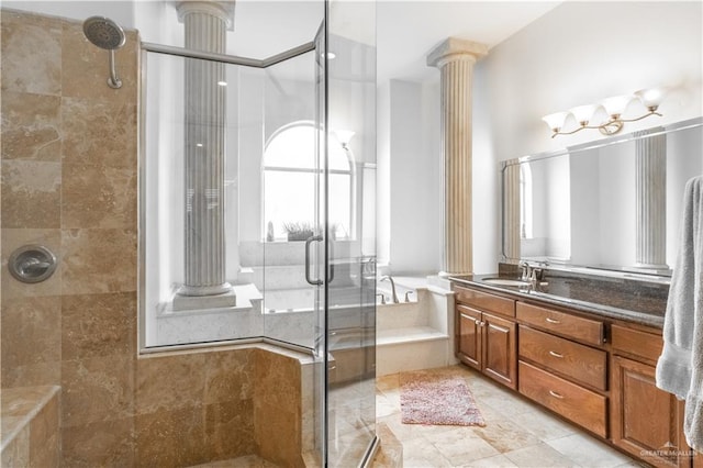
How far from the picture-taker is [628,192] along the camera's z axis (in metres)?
2.32

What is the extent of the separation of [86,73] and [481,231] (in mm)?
3311

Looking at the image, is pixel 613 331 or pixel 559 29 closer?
pixel 613 331

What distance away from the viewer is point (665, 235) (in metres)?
2.12

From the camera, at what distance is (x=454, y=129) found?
3.40m

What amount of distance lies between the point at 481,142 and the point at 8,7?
353 cm

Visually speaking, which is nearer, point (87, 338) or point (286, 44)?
point (87, 338)

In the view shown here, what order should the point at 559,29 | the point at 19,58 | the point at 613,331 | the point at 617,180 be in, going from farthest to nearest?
the point at 559,29
the point at 617,180
the point at 613,331
the point at 19,58

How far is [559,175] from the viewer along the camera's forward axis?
2.84 metres

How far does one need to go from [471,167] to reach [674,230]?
5.53 feet

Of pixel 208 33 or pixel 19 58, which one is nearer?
pixel 19 58

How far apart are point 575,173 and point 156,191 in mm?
2802

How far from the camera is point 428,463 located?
1848 mm

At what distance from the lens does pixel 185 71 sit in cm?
201

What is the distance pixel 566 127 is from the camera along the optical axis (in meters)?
2.85

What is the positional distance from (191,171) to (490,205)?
277 centimetres

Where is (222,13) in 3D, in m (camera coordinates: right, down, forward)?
(-0.91, -1.55, 2.57)

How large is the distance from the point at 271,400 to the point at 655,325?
1798 mm

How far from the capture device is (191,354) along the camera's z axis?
172 centimetres

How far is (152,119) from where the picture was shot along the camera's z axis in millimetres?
1832

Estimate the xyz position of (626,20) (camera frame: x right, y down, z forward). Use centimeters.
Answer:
(183, -142, 243)

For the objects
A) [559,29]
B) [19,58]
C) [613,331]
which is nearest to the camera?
[19,58]

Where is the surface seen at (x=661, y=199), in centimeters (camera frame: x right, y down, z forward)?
(182, -20, 213)
